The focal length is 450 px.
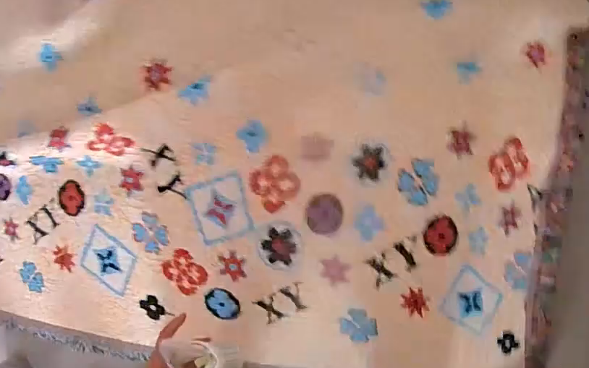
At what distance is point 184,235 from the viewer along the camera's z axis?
59.3cm

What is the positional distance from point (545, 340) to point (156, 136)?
63.9cm

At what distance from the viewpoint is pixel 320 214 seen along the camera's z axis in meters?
0.566

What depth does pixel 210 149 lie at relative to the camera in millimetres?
561

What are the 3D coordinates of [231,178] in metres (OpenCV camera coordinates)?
(-0.080, -0.008, 0.567)

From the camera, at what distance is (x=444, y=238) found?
21.86 inches

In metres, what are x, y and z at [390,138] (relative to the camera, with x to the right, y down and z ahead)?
(0.116, -0.057, 0.538)

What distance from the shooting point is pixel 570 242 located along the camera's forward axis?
54.9 cm

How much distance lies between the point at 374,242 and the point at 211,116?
10.34 inches

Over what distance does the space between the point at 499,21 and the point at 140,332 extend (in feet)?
2.291

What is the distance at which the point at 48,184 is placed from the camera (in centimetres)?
60.1

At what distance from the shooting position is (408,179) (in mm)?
545

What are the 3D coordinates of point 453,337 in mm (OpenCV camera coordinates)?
(232, 220, 593)

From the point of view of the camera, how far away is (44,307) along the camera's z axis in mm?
685

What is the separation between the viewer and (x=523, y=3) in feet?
1.650
